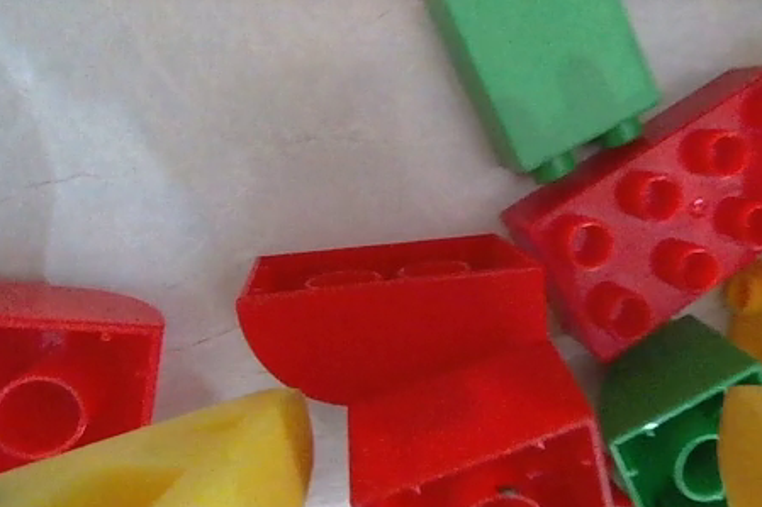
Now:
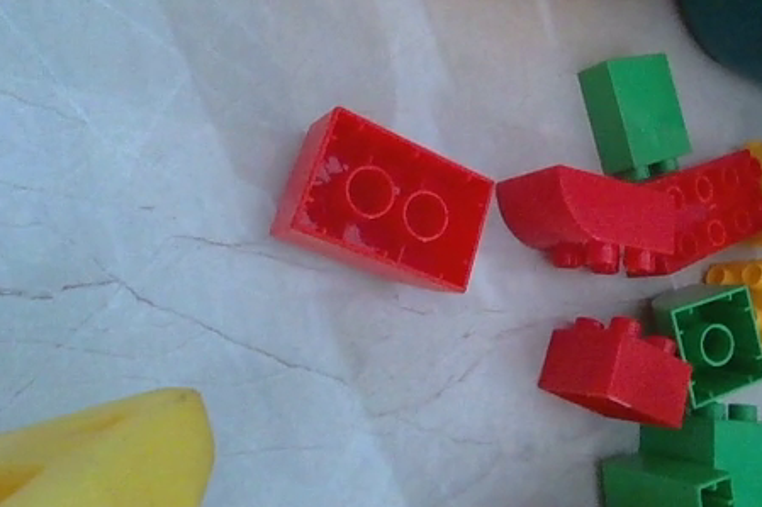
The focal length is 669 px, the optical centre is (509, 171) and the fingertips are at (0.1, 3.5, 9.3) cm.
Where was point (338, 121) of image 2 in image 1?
out of view
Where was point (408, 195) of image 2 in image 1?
out of view
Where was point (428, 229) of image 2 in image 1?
[48, 437]
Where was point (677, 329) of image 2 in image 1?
[625, 470]
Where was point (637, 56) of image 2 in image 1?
out of view
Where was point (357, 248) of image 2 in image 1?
out of view
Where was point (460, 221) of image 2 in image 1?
[108, 411]
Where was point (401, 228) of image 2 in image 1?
out of view
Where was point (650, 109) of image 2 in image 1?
[547, 55]
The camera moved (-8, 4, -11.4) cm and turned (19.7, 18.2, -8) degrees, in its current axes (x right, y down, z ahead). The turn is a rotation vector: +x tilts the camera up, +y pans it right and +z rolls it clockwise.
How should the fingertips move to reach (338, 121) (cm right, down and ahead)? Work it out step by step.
Match in image 1: out of view, so can't triangulate
Estimated depth ≈ 16.0 cm
Right of the camera = (x - centre x) * depth / focal length = (338 - 509) * 16.0 / 669 = -4.1 cm
Down from the camera = (y - centre y) * depth / focal length = (121 - 171) * 16.0 / 669 = -1.2 cm
Offset = (right, down, depth) - fingertips = (-4.1, -1.2, 16.0) - (0.1, 3.5, 9.3) = (-4.2, -4.7, 6.7) cm
Would closing now pinch that exact spot? no
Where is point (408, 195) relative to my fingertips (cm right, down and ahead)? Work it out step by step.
Match in image 1: out of view, so can't triangulate
Estimated depth ≈ 16.8 cm
Right of the camera = (x - centre x) * depth / focal length = (408 - 509) * 16.8 / 669 = -2.5 cm
Down from the camera = (y - centre y) * depth / focal length = (195 - 171) * 16.8 / 669 = 0.6 cm
Offset = (right, down, depth) - fingertips = (-2.5, 0.6, 16.8) - (0.1, 3.5, 9.3) = (-2.6, -2.9, 7.5) cm
Would closing now pinch that exact spot? no
